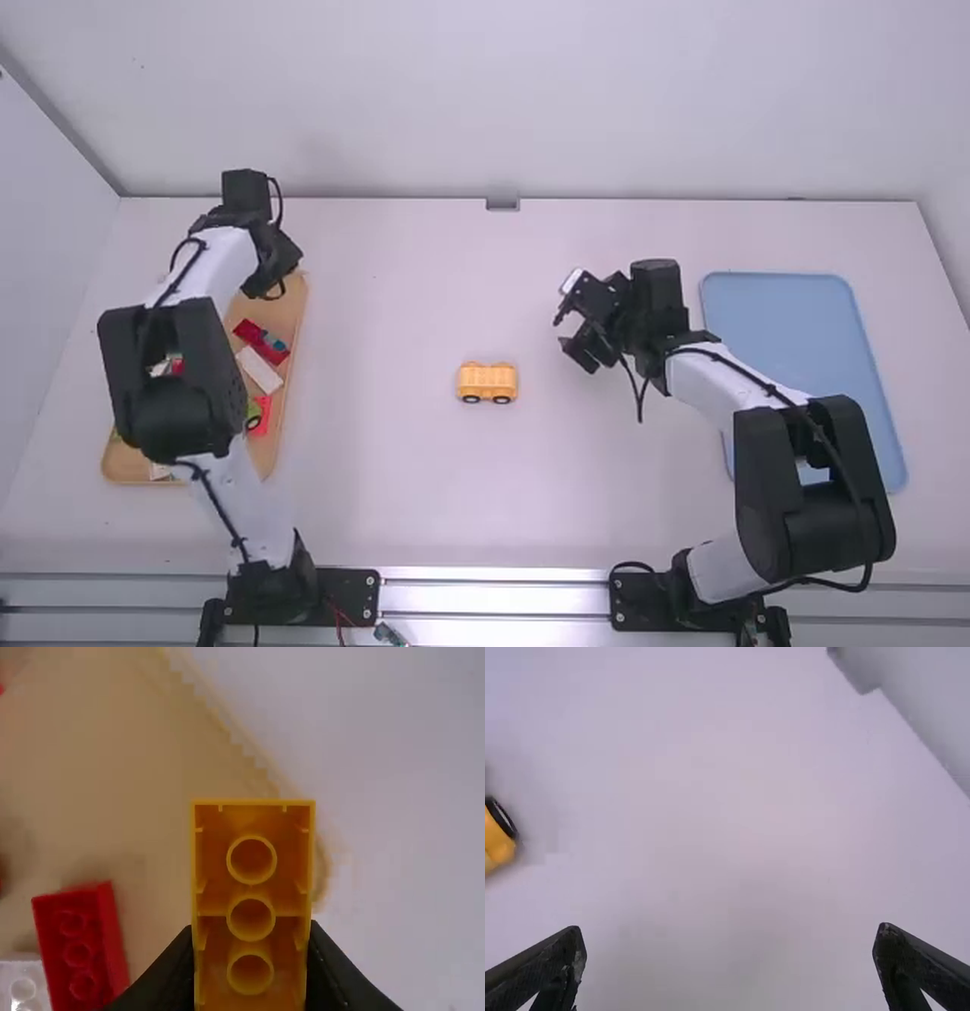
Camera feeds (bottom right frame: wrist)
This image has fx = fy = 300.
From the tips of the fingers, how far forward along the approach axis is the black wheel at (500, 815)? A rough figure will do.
About 7 cm along the axis.

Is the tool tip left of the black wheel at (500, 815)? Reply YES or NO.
NO

